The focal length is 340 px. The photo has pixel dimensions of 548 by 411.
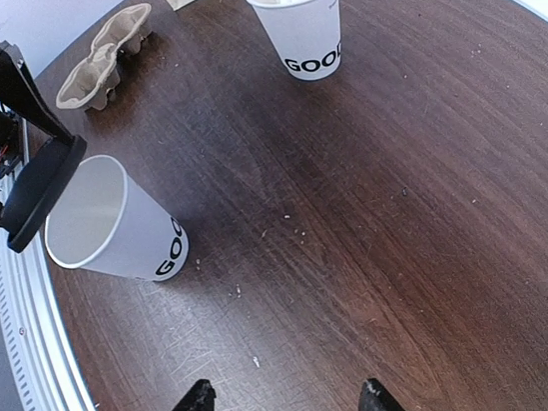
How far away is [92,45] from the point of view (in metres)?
0.457

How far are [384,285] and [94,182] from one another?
0.244 meters

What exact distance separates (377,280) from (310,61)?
0.710 ft

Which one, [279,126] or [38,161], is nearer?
[38,161]

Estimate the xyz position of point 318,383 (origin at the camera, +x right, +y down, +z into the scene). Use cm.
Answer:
(3.4, 13.5, 23.2)

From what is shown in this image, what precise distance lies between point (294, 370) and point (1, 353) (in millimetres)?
408

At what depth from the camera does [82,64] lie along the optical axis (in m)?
0.441

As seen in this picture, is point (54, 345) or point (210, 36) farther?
point (210, 36)

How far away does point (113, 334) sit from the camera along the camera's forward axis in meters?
0.296

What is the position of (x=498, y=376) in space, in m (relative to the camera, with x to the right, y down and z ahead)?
(0.169, 0.128, 0.193)

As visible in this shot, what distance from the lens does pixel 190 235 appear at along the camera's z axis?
1.028ft

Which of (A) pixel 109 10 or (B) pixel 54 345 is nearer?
(B) pixel 54 345

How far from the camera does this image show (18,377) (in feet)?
1.006

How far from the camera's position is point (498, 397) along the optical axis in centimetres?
18.6

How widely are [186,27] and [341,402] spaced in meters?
0.520

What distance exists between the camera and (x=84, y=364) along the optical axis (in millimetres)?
292

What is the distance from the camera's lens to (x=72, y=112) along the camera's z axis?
0.468 meters

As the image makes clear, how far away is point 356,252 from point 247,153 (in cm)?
14.5

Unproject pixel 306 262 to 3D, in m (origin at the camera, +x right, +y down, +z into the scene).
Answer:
(0.027, 0.046, 0.272)

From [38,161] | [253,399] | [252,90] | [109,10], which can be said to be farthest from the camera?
[109,10]

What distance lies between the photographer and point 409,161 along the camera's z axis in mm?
281

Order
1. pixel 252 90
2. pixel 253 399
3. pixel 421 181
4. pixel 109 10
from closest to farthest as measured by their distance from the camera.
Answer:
pixel 253 399 < pixel 421 181 < pixel 252 90 < pixel 109 10

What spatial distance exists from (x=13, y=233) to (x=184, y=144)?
0.226m
